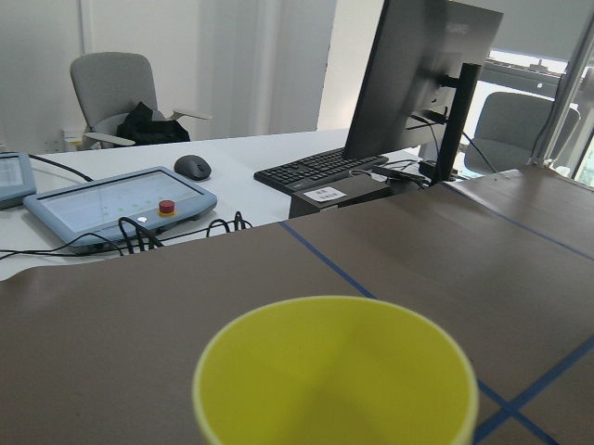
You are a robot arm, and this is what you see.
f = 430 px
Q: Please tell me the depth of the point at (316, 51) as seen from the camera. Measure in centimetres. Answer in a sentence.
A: From the lens, the point at (316, 51) is about 203.4 cm away.
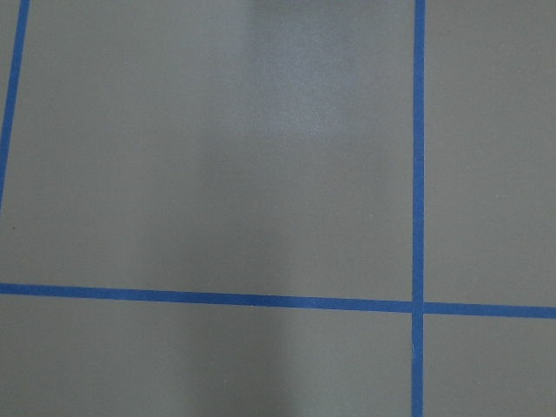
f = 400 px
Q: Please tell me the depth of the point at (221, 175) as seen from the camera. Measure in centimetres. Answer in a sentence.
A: From the lens, the point at (221, 175) is about 38.5 cm away.
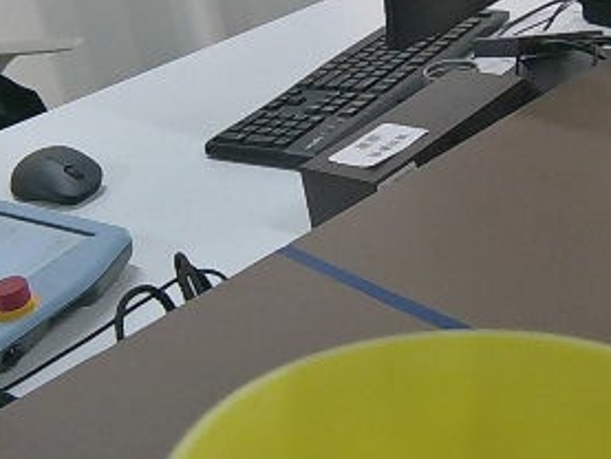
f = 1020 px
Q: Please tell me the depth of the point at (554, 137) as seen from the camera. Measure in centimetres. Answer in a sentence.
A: From the lens, the point at (554, 137) is about 72.2 cm away.
